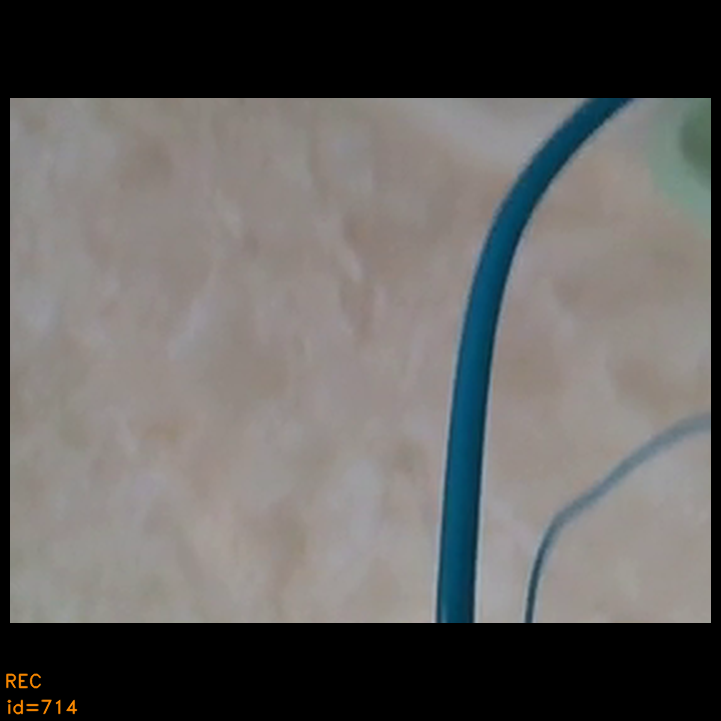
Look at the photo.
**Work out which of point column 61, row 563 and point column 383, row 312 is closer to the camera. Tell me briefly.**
Closer: point column 383, row 312

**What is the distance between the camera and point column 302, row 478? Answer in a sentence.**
That's 367 millimetres.

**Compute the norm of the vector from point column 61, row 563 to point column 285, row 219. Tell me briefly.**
approx 169 millimetres

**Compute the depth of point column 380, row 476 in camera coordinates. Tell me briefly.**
Estimated at 349 millimetres.

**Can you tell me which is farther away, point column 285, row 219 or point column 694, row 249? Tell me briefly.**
Farther: point column 285, row 219

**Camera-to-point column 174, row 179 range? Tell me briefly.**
Looks like 446 millimetres.

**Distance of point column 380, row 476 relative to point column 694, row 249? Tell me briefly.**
Roughly 132 millimetres.

